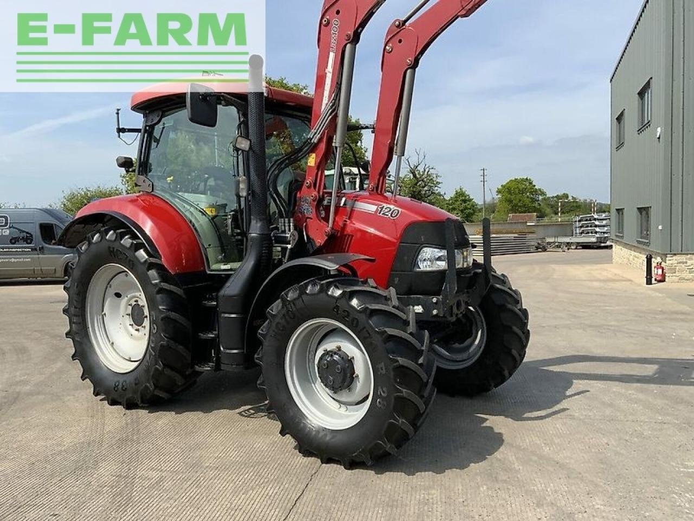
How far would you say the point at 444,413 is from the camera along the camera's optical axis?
4699mm

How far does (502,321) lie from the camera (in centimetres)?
491

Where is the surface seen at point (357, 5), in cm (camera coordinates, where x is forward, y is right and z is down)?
(418, 7, -179)

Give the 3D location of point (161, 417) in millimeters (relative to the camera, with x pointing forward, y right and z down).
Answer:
(4621, -1433, 1211)

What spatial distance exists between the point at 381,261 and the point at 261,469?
5.18 feet

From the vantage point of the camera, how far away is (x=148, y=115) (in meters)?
5.27

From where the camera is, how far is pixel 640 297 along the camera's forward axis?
488 inches

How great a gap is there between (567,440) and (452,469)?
989 millimetres

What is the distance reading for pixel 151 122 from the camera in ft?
17.2

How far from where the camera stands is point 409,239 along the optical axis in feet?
13.5

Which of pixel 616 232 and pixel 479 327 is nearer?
pixel 479 327

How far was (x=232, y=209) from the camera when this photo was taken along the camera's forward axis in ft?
15.8

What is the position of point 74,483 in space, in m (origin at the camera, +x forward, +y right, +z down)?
(3.45, -1.58, 1.29)

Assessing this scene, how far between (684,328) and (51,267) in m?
15.3

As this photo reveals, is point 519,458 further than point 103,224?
No

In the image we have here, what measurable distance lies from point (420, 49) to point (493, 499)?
119 inches

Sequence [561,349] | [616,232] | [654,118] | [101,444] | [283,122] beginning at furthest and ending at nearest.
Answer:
1. [616,232]
2. [654,118]
3. [561,349]
4. [283,122]
5. [101,444]

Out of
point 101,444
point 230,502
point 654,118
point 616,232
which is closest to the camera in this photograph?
point 230,502

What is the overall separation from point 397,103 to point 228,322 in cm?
203

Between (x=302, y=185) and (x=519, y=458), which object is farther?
(x=302, y=185)

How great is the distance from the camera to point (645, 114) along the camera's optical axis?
18188 mm

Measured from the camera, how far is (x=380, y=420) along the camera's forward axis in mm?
3436

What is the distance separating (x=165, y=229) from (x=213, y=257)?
427mm
